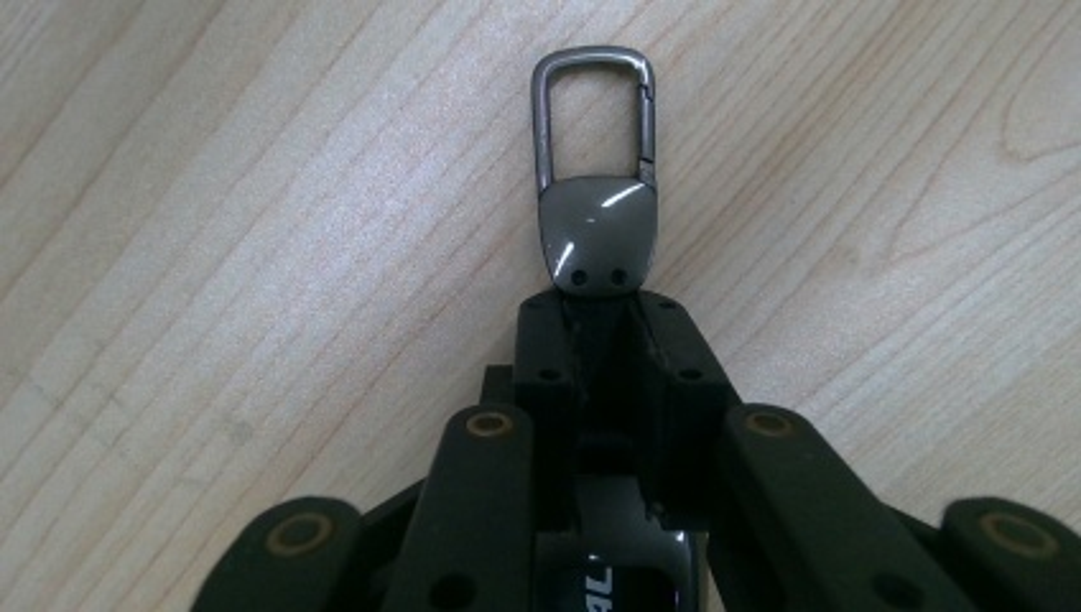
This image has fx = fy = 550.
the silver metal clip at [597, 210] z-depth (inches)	3.2
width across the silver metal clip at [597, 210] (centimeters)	2.1
